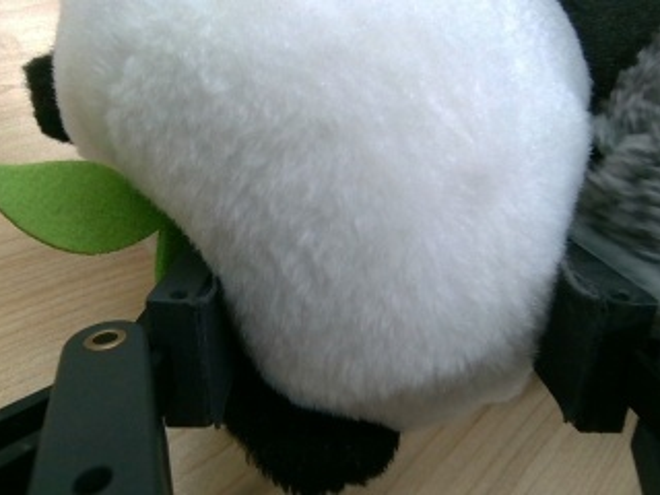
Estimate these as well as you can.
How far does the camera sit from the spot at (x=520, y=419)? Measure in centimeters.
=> I'd say 15.2 centimeters.
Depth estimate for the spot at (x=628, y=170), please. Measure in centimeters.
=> Maybe 9.7 centimeters.
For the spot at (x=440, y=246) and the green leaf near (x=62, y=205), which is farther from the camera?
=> Farther: the green leaf near (x=62, y=205)
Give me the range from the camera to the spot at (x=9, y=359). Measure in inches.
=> That's 4.9 inches.
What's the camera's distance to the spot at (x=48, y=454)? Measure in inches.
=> Depth: 1.9 inches.
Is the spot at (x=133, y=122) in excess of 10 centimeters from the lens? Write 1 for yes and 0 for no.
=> 0
